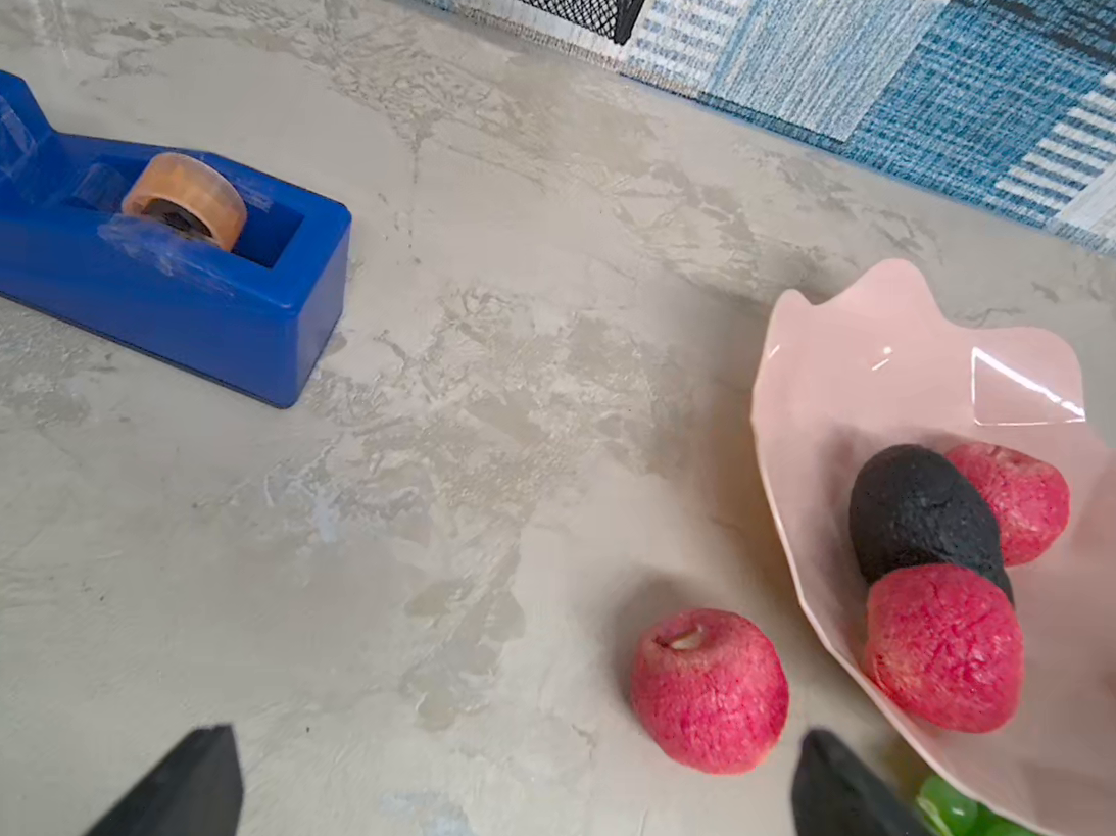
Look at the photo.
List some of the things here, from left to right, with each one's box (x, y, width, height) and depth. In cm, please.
1. red round fruit: [631, 608, 158, 166]; 23.3 cm
2. black avocado: [848, 444, 164, 155]; 29.6 cm
3. red round fruit: [863, 564, 161, 169]; 24.4 cm
4. red round fruit: [945, 442, 125, 125]; 31.4 cm

